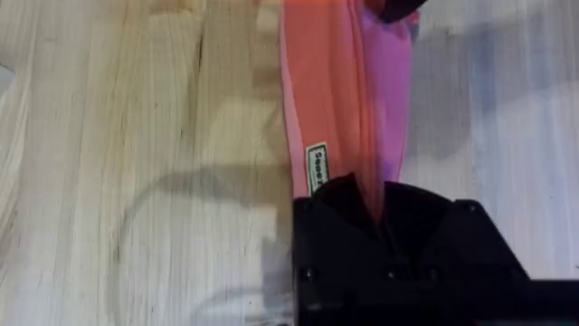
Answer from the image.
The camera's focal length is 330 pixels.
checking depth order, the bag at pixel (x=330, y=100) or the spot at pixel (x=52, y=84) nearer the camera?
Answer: the bag at pixel (x=330, y=100)
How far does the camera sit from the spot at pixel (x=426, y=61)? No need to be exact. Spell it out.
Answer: eleven inches
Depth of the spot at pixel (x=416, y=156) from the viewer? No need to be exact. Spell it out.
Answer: eleven inches
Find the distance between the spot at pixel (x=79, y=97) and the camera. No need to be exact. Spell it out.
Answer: eleven inches
